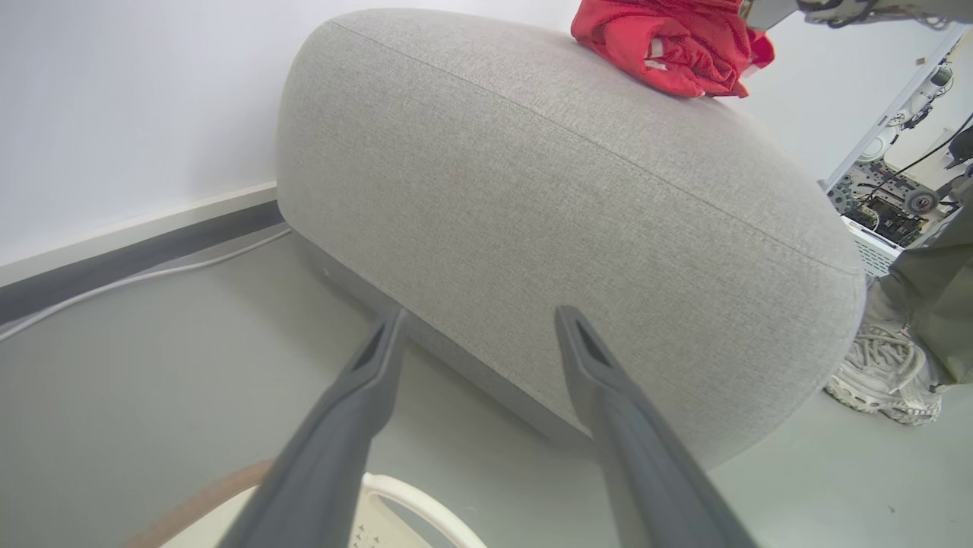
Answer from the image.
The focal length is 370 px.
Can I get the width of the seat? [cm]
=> 33.0
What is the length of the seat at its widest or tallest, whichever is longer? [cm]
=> 53.1
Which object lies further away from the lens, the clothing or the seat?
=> clothing
